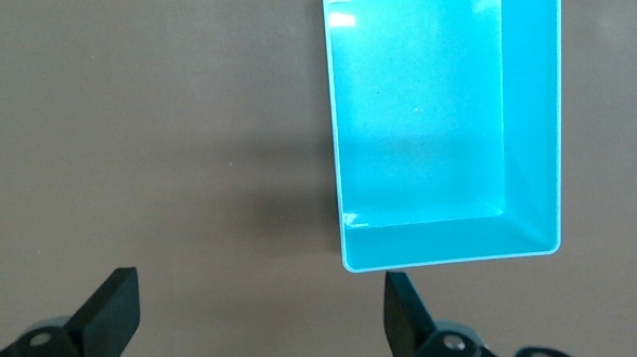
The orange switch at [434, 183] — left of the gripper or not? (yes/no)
I can't spot any orange switch.
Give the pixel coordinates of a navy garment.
I can't tell, because I don't see any navy garment.
Fingertips: closer than 54 cm to the box at [446, 248]? (yes/no)
yes
